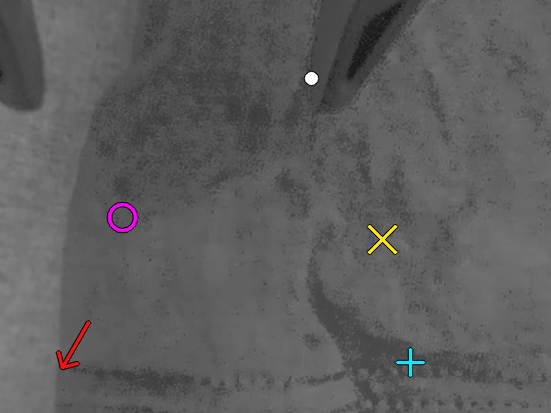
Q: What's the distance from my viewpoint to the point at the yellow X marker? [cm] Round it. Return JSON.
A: {"result_cm": 12}
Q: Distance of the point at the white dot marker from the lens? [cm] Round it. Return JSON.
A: {"result_cm": 10}
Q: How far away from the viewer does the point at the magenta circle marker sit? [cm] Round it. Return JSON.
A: {"result_cm": 11}
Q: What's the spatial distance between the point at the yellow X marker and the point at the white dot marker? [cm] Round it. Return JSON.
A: {"result_cm": 3}
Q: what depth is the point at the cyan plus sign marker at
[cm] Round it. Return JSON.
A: {"result_cm": 12}
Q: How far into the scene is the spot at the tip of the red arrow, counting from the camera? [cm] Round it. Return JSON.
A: {"result_cm": 11}
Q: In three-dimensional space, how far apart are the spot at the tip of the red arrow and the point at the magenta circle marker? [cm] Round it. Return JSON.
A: {"result_cm": 3}
